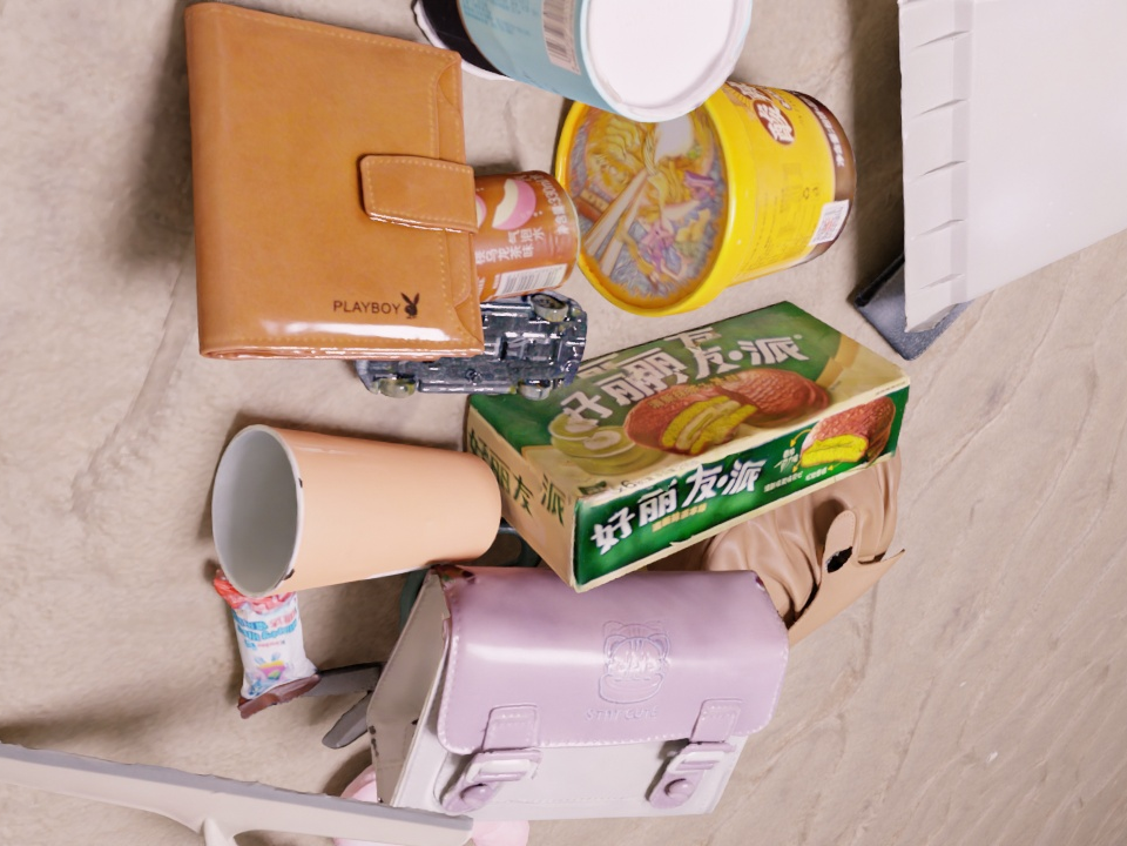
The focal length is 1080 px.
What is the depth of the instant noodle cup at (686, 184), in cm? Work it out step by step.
Edge pixels: (553, 172), (855, 172)
True size ≈ 15.2 cm
Apparent size = 855 - 553 = 302 px
Depth = focal length × true size / apparent size = 1080 × 15.2 / 302 = 54.4 cm
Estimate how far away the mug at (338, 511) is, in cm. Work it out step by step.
Edge pixels: (210, 511), (501, 511)
True size ≈ 14.3 cm
Apparent size = 501 - 210 = 291 px
Depth = focal length × true size / apparent size = 1080 × 14.3 / 291 = 53.1 cm
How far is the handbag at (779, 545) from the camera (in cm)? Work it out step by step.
Edge pixels: (650, 568), (899, 458)
True size ≈ 18.7 cm
Apparent size = √((899 - 650)² + (568 - 458)²) = 272 px
Depth = focal length × true size / apparent size = 1080 × 18.7 / 272 = 74.2 cm
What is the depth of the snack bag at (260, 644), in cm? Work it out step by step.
Edge pixels: (219, 569), (249, 716)
True size ≈ 7.8 cm
Apparent size = √((249 - 219)² + (716 - 569)²) = 150 px
Depth = focal length × true size / apparent size = 1080 × 7.8 / 150 = 56.2 cm
